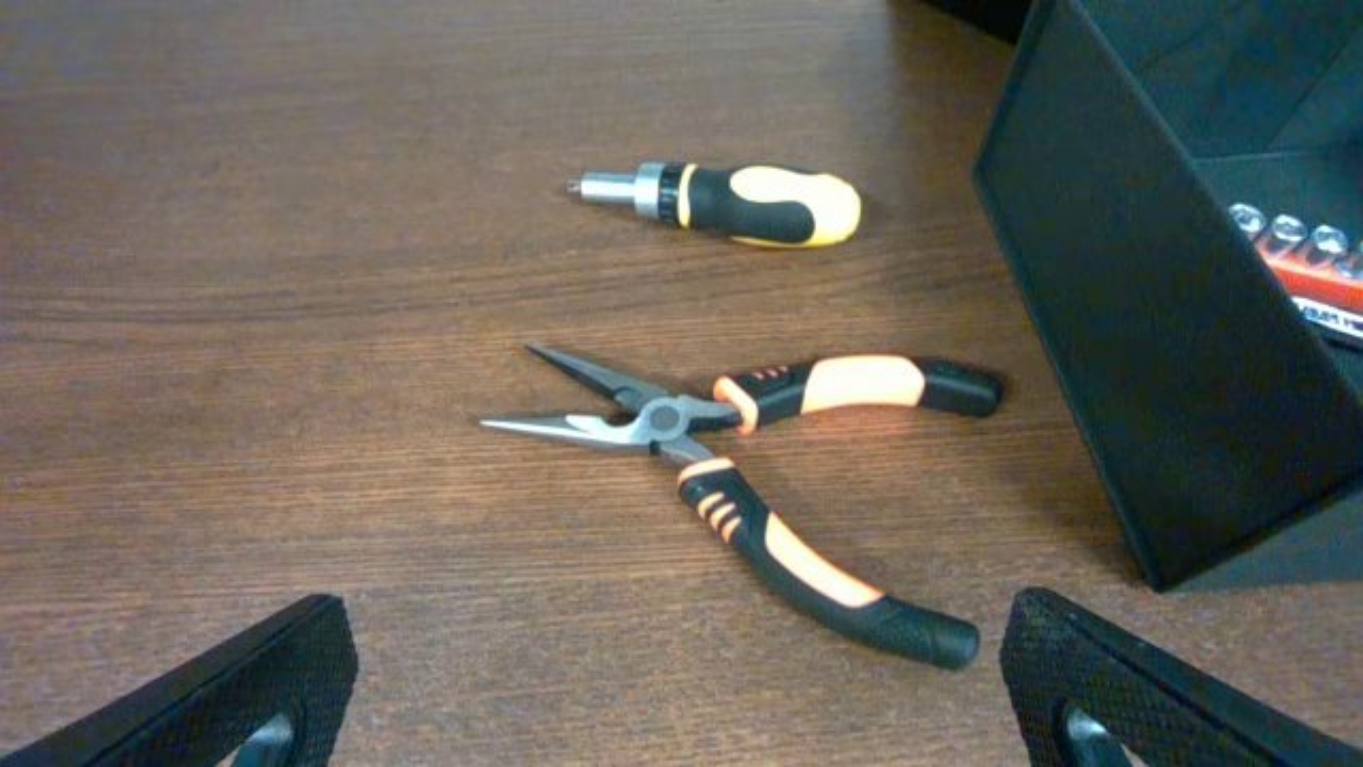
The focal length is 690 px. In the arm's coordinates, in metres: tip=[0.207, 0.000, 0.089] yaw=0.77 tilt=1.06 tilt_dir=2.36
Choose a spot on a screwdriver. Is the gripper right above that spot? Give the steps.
Screwdriver: pixel (774, 205)
Where the gripper would land: (693, 736)
Offset right in the picture ~ 0.030 m
Offset up in the picture ~ 0.170 m
Picture right, in the arm's axes = (cos(yaw), sin(yaw)) = (cos(0.77), sin(0.77)) = (0.718, 0.696)
Picture up, in the arm's axes = (-sin(yaw), cos(yaw)) = (-0.696, 0.718)
Move = offset right * picture right + offset up * picture up = 0.030 * (0.718, 0.696) + 0.170 * (-0.696, 0.718) = (-0.097, 0.143) m
Goal = tip + move = (0.207, 0.000) + (-0.097, 0.143) = (0.110, 0.143) m
Distance to move = sqrt((-0.097)**2 + 0.143**2) = 0.173 m
Lined up (within 0.02 m)? 0.173 >= 0.02, so no
